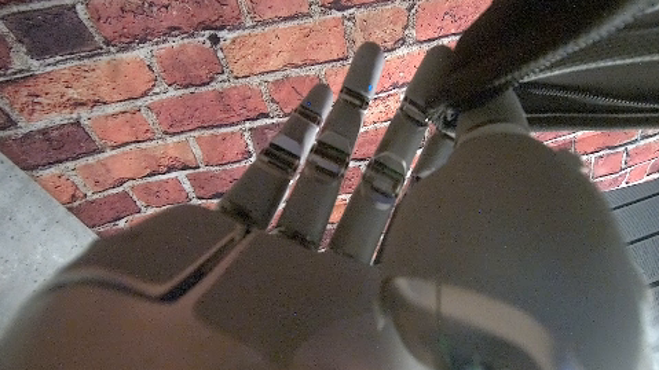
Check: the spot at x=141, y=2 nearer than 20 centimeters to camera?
no

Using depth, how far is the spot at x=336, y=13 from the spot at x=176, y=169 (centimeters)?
38.7 centimeters

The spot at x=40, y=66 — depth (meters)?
0.474 meters

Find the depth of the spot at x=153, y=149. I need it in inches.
22.7 inches

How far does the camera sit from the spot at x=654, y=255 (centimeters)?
132.3 centimeters

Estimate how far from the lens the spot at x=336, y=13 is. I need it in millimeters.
457 millimeters

